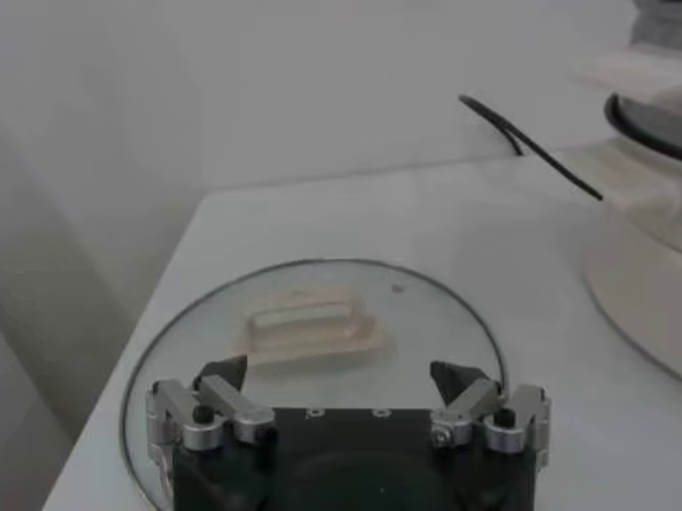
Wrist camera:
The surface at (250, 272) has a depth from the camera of 458 mm.
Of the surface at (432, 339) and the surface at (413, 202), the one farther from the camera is the surface at (413, 202).
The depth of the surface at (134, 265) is 710 mm.
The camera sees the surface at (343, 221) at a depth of 539 mm.
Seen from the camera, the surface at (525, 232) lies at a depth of 483 mm.
